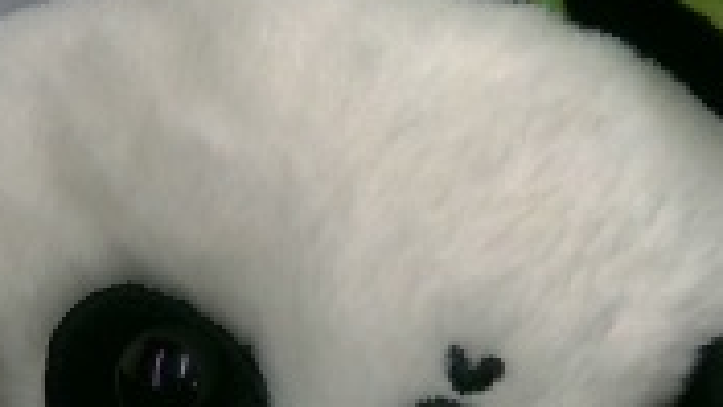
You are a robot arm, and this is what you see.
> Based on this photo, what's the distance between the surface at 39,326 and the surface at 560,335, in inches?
1.9
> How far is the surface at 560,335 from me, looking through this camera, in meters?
0.076
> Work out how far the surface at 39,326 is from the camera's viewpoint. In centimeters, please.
8.1
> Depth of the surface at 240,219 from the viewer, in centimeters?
7.6
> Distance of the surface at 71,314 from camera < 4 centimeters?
nope
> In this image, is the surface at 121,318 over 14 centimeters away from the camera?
nope
